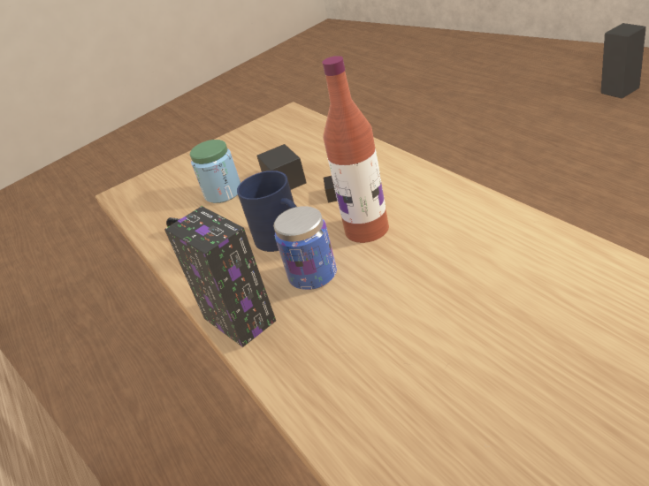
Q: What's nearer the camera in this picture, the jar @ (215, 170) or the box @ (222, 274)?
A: The box.
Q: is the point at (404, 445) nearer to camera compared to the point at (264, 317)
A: Yes.
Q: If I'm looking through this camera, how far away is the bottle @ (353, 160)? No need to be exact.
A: 91 cm.
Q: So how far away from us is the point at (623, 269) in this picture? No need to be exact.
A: 83 cm.
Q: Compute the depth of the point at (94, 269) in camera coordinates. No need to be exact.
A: 255 cm.
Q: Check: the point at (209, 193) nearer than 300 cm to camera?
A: Yes.
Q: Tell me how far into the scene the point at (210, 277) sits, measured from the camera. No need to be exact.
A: 79 cm.
